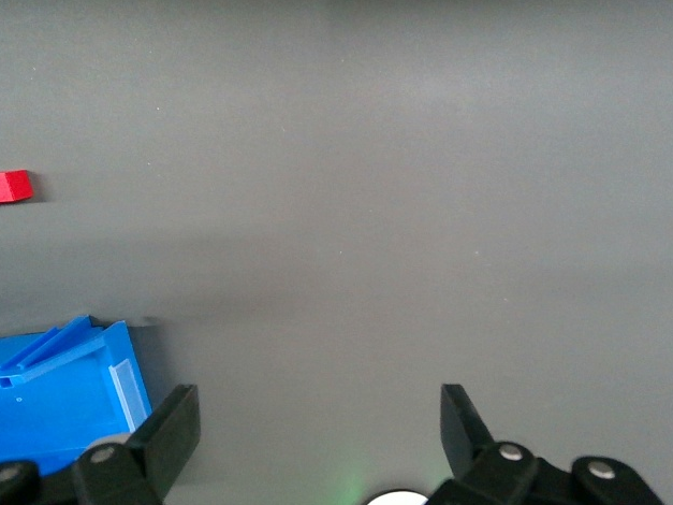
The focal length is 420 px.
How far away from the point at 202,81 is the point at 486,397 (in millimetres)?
613

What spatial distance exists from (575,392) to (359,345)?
361 mm

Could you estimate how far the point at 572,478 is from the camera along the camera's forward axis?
0.326 ft

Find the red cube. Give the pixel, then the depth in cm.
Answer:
[11, 186], 50.5 cm

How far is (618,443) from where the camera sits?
2.259 feet

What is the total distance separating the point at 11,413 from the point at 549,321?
823 millimetres

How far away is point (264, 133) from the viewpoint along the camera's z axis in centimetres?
52.6

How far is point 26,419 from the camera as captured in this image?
0.631 m

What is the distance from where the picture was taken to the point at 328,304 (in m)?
0.600

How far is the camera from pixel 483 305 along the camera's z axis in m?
0.605

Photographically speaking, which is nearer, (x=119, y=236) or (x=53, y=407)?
(x=119, y=236)

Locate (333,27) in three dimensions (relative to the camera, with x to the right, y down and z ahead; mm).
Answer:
(-4, -267, 490)

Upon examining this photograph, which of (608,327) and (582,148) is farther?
(608,327)

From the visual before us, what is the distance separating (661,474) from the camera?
0.711 meters

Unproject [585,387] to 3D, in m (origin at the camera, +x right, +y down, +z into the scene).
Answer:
(0.396, 0.215, 0.653)

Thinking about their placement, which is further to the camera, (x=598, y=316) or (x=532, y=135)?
(x=598, y=316)

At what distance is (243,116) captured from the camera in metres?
0.519

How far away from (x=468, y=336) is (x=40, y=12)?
27.14 inches
